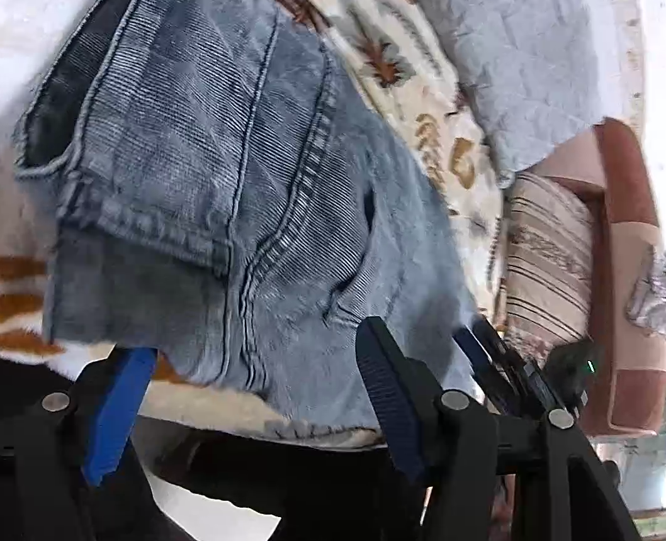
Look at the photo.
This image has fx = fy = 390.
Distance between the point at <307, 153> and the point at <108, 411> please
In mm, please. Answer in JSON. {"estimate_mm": 139}
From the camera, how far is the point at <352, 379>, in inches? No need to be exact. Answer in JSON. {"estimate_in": 9}
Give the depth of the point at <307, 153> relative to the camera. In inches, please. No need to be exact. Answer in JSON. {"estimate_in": 7}
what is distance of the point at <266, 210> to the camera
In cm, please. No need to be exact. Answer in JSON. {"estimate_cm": 15}
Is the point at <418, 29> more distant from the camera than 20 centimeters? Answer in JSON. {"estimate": true}
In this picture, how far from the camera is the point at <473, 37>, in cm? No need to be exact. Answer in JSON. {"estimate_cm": 55}
